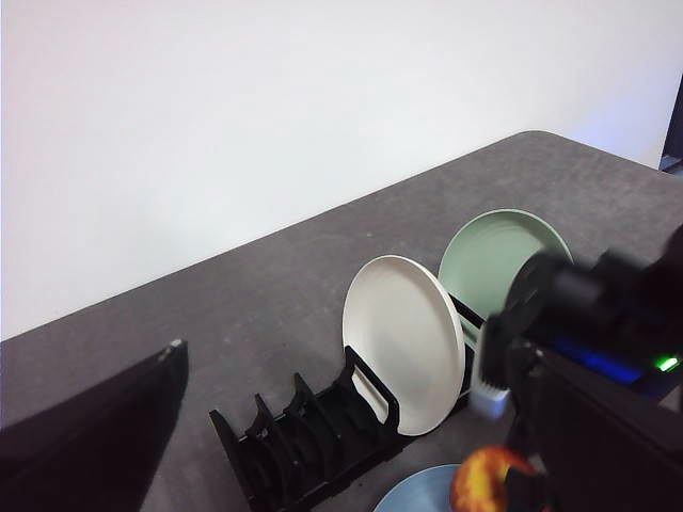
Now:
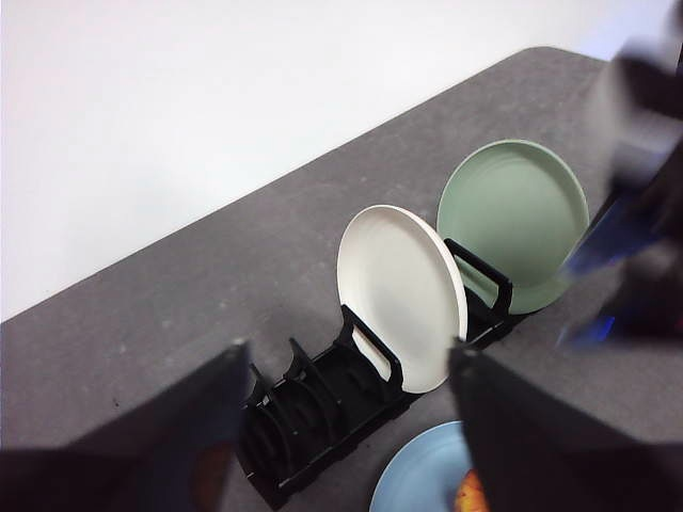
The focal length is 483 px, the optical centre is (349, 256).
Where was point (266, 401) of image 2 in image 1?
[265, 433]
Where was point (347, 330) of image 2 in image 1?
[347, 372]
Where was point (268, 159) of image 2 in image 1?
[281, 208]
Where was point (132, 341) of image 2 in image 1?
hidden
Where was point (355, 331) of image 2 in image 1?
[356, 373]
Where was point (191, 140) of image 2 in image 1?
[214, 184]
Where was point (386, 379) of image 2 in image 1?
[382, 421]
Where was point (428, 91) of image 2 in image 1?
[433, 160]
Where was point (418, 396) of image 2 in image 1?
[413, 439]
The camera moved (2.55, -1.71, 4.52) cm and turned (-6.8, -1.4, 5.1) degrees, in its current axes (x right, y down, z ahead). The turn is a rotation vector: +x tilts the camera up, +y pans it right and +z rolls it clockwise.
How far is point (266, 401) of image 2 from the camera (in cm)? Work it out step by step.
In image 1: (265, 433)
Lens distortion: small
Without the rotation = (265, 433) rotated by (6.8, 1.4, -5.1) degrees = (293, 376)
Parallax in x = 293 - 266 = 27 px
Pixels from centre = 293 - 349 = -56 px
Depth = (focal length * move right - pixels from centre * move ahead) / parallax = (483 * 2.55 - (-56) * 4.52) / 27 = (1231.65 - (-253.12)) / 27 = 1484.77 / 27 = 55.0 cm
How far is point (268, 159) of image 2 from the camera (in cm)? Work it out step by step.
In image 1: (281, 208)
Lens distortion: small
Without the rotation = (281, 208) rotated by (6.8, 1.4, -5.1) degrees = (285, 155)
Parallax in x = 285 - 268 = 17 px
Pixels from centre = 285 - 349 = -64 px
Depth = (focal length * move right - pixels from centre * move ahead) / parallax = (483 * 2.55 - (-64) * 4.52) / 17 = (1231.65 - (-289.28)) / 17 = 1520.93 / 17 = 89.5 cm
